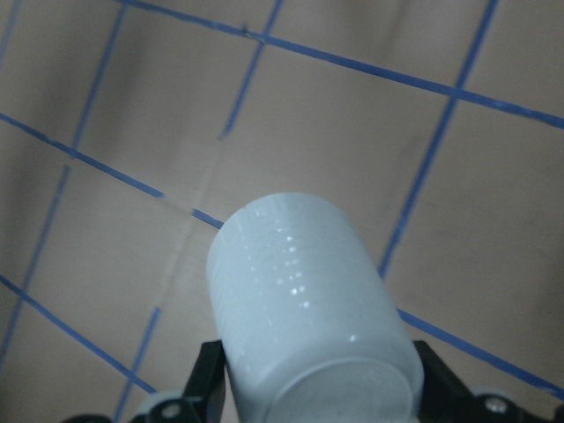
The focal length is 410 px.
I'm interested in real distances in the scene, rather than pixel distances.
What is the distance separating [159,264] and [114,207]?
11.5 cm

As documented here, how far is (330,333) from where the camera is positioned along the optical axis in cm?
11.7

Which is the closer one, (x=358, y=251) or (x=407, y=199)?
(x=358, y=251)

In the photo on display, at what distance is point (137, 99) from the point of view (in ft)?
1.91

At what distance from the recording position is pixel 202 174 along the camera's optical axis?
53.2cm

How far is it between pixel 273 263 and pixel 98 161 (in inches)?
21.33

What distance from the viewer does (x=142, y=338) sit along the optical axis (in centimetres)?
54.5

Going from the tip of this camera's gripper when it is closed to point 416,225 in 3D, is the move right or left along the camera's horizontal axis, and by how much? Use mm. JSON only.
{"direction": "right", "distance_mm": 126}

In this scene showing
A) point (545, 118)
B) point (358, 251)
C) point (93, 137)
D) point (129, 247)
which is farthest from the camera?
point (93, 137)

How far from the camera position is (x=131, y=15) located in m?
0.60

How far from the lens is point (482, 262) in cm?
40.4

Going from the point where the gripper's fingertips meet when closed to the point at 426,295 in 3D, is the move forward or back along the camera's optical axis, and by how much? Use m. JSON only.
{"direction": "forward", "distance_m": 0.261}

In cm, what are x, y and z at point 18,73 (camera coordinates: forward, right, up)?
(68.0, -45.1, 22.7)

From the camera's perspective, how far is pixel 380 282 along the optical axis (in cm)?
14.9

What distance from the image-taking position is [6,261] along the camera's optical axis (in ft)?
2.14

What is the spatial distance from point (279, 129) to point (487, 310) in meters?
0.30

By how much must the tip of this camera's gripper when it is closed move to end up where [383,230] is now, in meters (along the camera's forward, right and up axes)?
(0.283, 0.094, 0.037)

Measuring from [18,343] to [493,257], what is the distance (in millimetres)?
680

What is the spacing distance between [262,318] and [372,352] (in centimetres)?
3.5

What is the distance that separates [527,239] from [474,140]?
0.360ft

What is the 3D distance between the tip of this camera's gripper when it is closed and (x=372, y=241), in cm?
29.9

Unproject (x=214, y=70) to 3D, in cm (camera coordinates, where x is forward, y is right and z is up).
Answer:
(53.8, -9.6, 18.4)

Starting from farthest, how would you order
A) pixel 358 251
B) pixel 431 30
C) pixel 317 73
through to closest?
pixel 317 73 → pixel 431 30 → pixel 358 251

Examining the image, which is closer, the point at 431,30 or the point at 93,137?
the point at 431,30

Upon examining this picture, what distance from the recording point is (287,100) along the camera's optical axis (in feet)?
1.63

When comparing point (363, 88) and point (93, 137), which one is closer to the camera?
point (363, 88)

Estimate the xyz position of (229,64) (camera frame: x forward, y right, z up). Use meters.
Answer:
(0.530, -0.075, 0.188)
